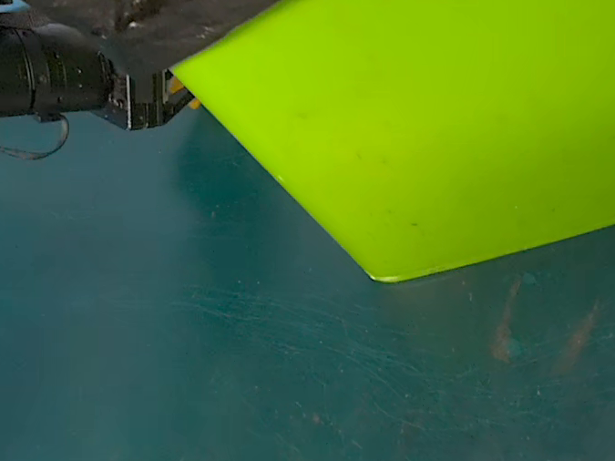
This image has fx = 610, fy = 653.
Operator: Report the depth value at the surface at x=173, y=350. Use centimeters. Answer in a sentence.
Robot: From where the picture was taken, the surface at x=173, y=350 is about 49.1 centimeters away.
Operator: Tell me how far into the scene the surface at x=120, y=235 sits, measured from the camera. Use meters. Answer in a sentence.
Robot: In camera coordinates, the surface at x=120, y=235 has a depth of 0.561 meters.
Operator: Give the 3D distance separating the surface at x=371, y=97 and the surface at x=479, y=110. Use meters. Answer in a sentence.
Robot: The distance from the surface at x=371, y=97 to the surface at x=479, y=110 is 0.053 meters.
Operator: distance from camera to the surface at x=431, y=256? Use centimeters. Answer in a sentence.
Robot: The distance from the camera to the surface at x=431, y=256 is 41.0 centimeters.
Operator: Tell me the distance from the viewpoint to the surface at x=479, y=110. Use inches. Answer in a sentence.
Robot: Relative to the camera, the surface at x=479, y=110 sits at a depth of 11.1 inches.
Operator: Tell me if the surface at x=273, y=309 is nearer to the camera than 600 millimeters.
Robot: yes
